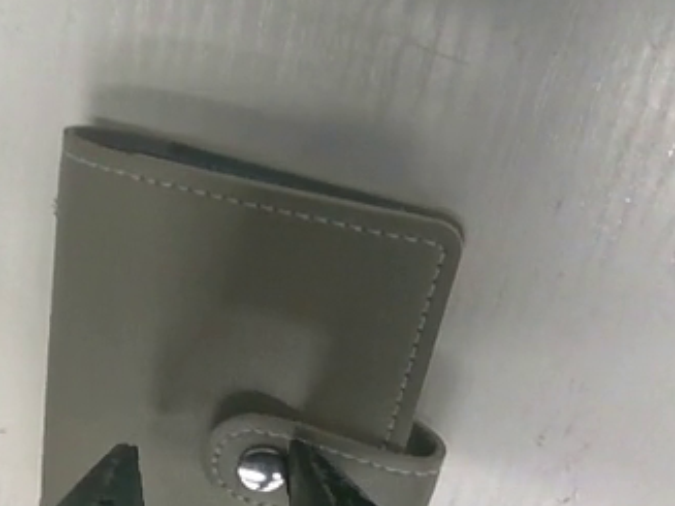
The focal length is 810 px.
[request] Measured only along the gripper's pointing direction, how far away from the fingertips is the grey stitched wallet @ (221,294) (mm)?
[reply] 21 millimeters or so.
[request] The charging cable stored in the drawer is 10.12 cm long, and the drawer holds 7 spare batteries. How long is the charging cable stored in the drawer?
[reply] The charging cable is 10.12 cm long.
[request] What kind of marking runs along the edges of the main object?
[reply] A line of pale dashed stitching runs along its edges.
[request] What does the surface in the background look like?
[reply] A pale grey, slightly scuffed surface
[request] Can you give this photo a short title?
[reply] Snap-fastened wallet seen from above
